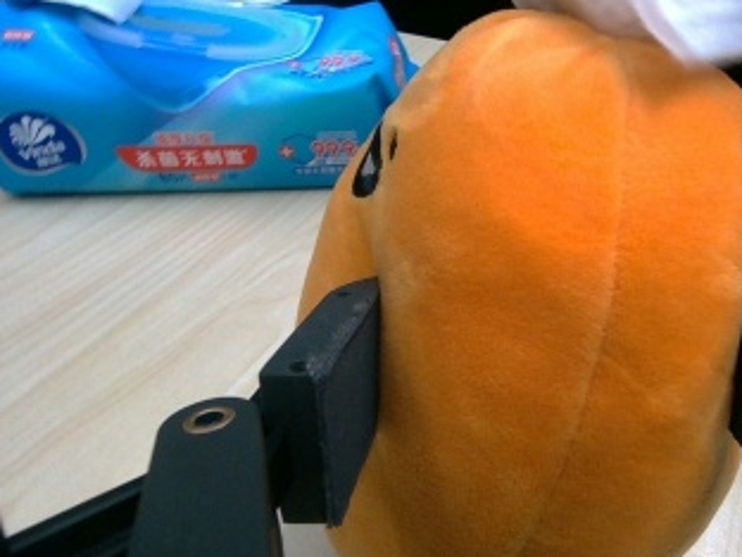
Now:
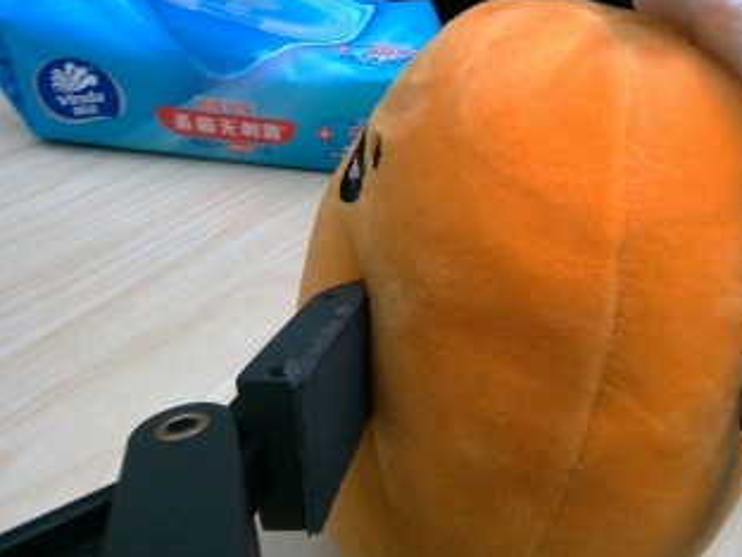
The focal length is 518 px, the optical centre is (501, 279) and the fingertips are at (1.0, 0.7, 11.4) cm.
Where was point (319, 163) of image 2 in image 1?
[286, 181]
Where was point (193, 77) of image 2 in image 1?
[147, 114]
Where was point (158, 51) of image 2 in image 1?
[108, 93]
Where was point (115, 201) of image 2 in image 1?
[90, 245]
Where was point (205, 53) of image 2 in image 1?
[155, 88]
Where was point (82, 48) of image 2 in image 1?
[36, 101]
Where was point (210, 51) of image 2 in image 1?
[160, 85]
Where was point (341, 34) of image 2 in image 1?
[290, 50]
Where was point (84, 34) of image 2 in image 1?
[36, 86]
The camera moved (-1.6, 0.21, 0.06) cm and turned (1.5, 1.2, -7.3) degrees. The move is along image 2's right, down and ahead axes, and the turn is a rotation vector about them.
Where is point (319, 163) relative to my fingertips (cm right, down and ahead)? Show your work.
Same point in image 1: (286, 181)
Lens distortion: small
With the camera's turn undone = (286, 181) rotated by (-1.5, -1.2, 7.3) degrees = (288, 167)
Disparity in x = 288 - 319 = -31 px
Pixels from centre = 288 - 501 = -213 px
Depth = (focal length * move right - pixels from centre * move ahead) / disparity = (518 * (-1.6) - (-213) * 0.06) / (-31) = (-828.8 - (-12.78)) / (-31) = -816.02 / (-31) = 26.3 cm
Right of the camera = (x - centre x) * depth / focal length = (319 - 501) * 26.3 / 518 = -9.2 cm
Down from the camera = (y - centre y) * depth / focal length = (163 - 279) * 26.3 / 518 = -5.9 cm
From the fingertips = (right, down, depth) - fingertips = (-9.2, -5.9, 26.3) - (1.0, 0.7, 11.4) = (-10.2, -6.6, 14.9) cm
Between the fingers? no
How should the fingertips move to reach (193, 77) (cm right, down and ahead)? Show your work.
Same point in image 1: (147, 114)
Lens distortion: small
With the camera's turn undone = (147, 114) rotated by (-1.5, -1.2, 7.3) degrees = (157, 82)
Disparity in x = 157 - 193 = -36 px
Pixels from centre = 157 - 501 = -344 px
Depth = (focal length * move right - pixels from centre * move ahead) / disparity = (518 * (-1.6) - (-344) * 0.06) / (-36) = (-828.8 - (-20.64)) / (-36) = -808.16 / (-36) = 22.4 cm
Right of the camera: about -13.5 cm
Down from the camera: about -8.8 cm
From the fingertips = (right, down, depth) - fingertips = (-13.5, -8.8, 22.4) - (1.0, 0.7, 11.4) = (-14.5, -9.5, 11.0) cm
Between the fingers? no
